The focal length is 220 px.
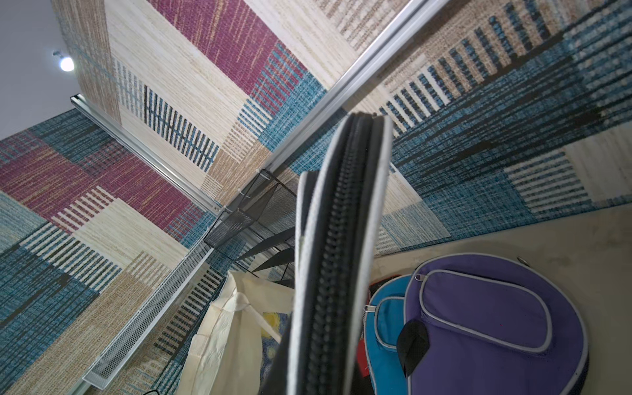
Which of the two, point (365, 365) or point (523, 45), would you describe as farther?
point (365, 365)

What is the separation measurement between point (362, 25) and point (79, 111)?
2.966ft

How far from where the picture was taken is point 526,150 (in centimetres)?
33.6

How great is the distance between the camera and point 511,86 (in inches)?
11.67

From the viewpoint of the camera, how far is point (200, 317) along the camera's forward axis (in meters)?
0.723

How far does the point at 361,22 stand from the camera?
32.1 centimetres

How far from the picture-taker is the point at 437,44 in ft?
0.978

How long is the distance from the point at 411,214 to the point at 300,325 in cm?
50.6

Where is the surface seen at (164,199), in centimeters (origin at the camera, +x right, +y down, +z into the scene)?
(-51.2, 1.1, 77.1)

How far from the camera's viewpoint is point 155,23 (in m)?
0.419

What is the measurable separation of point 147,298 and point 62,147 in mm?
488

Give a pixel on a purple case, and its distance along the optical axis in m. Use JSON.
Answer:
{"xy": [479, 325], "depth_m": 0.296}

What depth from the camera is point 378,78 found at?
352 mm

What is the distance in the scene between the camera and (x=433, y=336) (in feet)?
1.032

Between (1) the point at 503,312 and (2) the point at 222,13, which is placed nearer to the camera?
(1) the point at 503,312

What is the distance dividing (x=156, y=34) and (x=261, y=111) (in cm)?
23.9

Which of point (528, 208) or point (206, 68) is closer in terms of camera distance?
point (528, 208)

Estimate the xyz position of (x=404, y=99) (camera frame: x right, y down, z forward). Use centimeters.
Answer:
(14.9, -14.5, 35.9)
